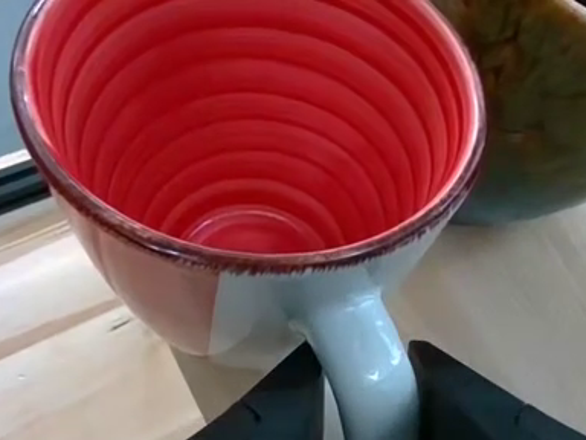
1. Seen from the wrist camera, is moving the red mug toward the white handle a move to the right or to the left?
Right
2. Which is true of the red mug compared with the white handle: it is farther from the camera, or it is closer to the camera?
Farther
3. can you tell me if the red mug is down or up from the white handle in the picture?
Up
